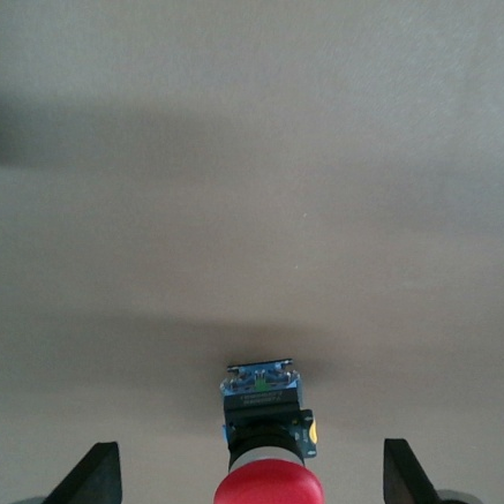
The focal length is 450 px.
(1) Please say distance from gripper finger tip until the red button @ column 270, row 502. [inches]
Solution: Estimated at 0.7 inches.
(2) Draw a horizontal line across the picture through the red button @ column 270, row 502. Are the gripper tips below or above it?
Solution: The gripper tips appear above the red button @ column 270, row 502 in the picture.
